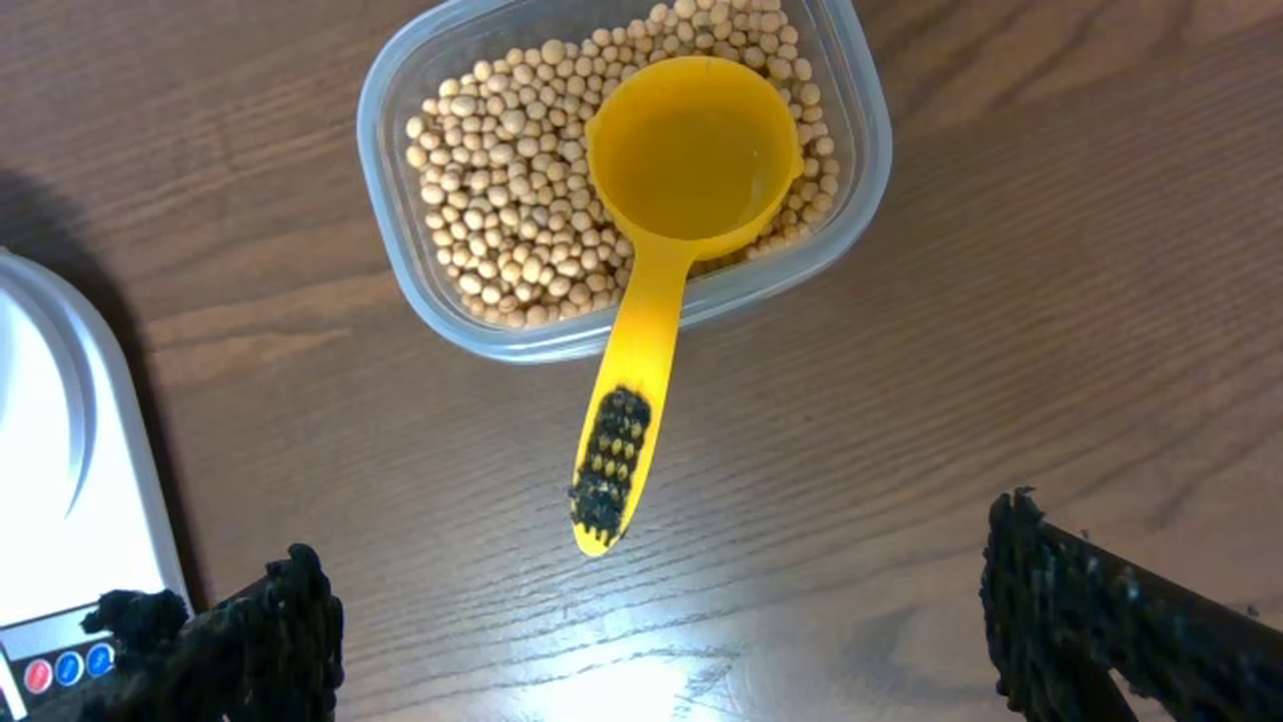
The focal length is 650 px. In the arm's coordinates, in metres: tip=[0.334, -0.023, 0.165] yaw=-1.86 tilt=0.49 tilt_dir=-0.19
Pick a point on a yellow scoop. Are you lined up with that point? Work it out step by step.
Yellow scoop: pixel (692, 129)
Spot straight below the gripper: (657, 469)
Gap right in the picture ≈ 0.012 m
Gap up in the picture ≈ 0.118 m
Picture right, in the arm's axes = (cos(yaw), sin(yaw)) = (cos(-1.86), sin(-1.86)) = (-0.285, -0.958)
Picture up, in the arm's axes = (-sin(yaw), cos(yaw)) = (0.958, -0.285)
Move = gap right · picture right + gap up · picture up = 0.012 · (-0.285, -0.958) + 0.118 · (0.958, -0.285) = (0.110, -0.045) m
New position = tip + move = (0.334, -0.023) + (0.110, -0.045) = (0.444, -0.068) m
Length of the move = √(0.110² + (-0.045)²) = 0.119 m
Lined up (within 0.02 m)? 0.119 ≥ 0.02, so no
